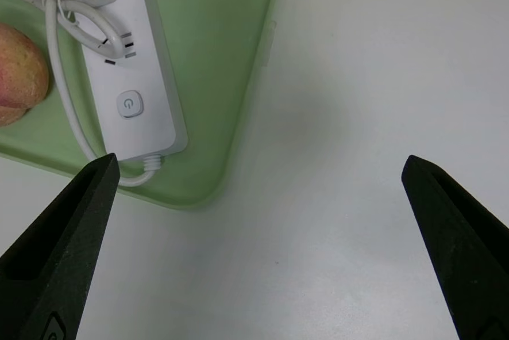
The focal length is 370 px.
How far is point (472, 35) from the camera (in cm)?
23.1
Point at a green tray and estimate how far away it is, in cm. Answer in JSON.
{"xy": [215, 5], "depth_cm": 25.5}
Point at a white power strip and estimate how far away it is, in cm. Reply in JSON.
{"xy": [133, 83], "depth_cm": 23.6}
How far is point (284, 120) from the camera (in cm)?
25.3
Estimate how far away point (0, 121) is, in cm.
25.6
